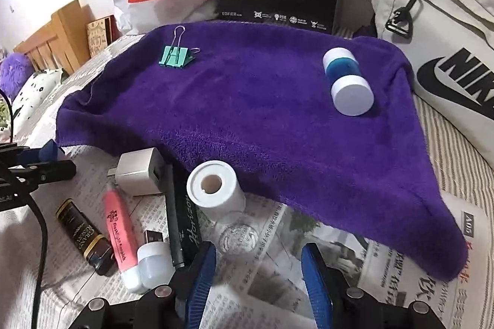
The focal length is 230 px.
1. Is the white roll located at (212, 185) less wide than 41 mm?
A. No B. Yes
B
2. To end up at the purple towel located at (252, 103), does the white roll have to move farther from the camera or closer to it?
A. farther B. closer
A
3. Going by the picture alone, is the white roll up or down from the purple towel located at (252, 103)? Select one.
A. down B. up
A
